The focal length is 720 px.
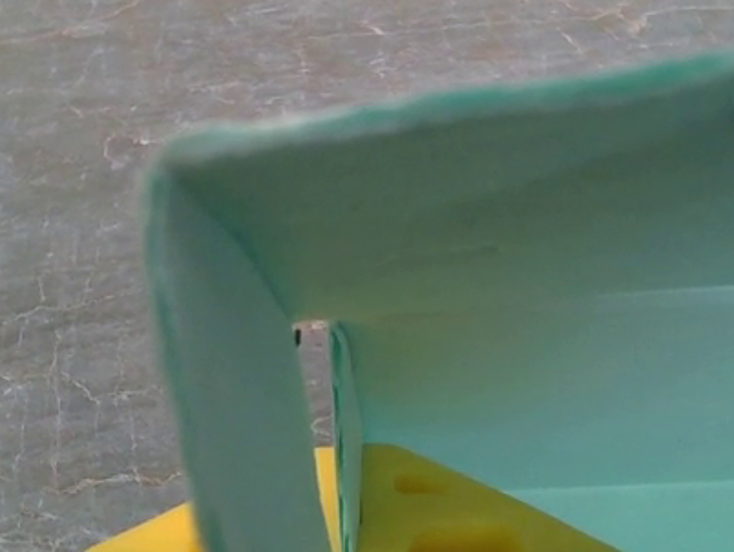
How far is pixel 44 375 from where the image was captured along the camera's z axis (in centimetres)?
23.1

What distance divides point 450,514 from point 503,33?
344 mm

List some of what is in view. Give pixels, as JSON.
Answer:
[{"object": "paper box", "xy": [629, 240]}]

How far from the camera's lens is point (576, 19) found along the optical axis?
15.15 inches

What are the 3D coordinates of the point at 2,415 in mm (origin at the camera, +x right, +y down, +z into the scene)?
(-113, 43, 220)

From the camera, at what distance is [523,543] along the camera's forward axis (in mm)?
71

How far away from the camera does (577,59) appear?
1.162 feet

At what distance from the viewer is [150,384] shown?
22.7 cm

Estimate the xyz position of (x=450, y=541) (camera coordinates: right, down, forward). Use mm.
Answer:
(8, 26, 73)

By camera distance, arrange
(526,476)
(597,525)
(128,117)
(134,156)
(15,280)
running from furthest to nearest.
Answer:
(128,117) → (134,156) → (15,280) → (597,525) → (526,476)

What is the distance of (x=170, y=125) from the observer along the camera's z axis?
1.082ft

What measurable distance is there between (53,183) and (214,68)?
10.9 centimetres

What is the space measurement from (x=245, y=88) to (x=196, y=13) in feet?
0.321

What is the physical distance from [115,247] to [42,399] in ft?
0.227

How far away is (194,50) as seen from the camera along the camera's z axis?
381mm

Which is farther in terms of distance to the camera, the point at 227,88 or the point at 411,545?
the point at 227,88

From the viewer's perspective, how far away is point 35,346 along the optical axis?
23.9 centimetres

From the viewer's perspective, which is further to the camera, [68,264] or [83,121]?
[83,121]
